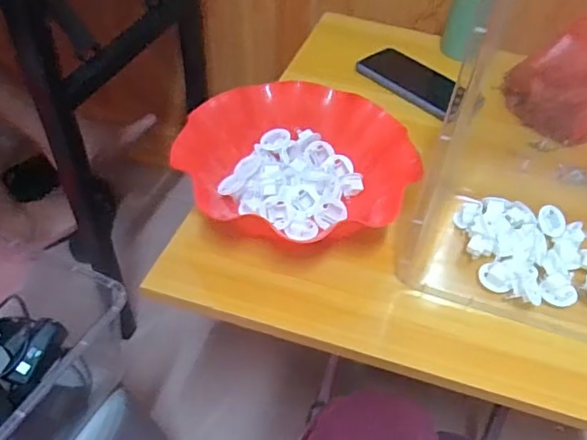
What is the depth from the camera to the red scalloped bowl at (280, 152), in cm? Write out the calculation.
Opposite edges: (186, 120), (419, 179)
True span parallel to the image plane: about 24.2 cm
Span in the image = sqrt((419 - 186)^2 + (179 - 120)^2) = 240 px
Focal length: about 530 px
Distance from the camera = focal length * true span / span in the image = 530 * 24.2 / 240 = 53.4 cm
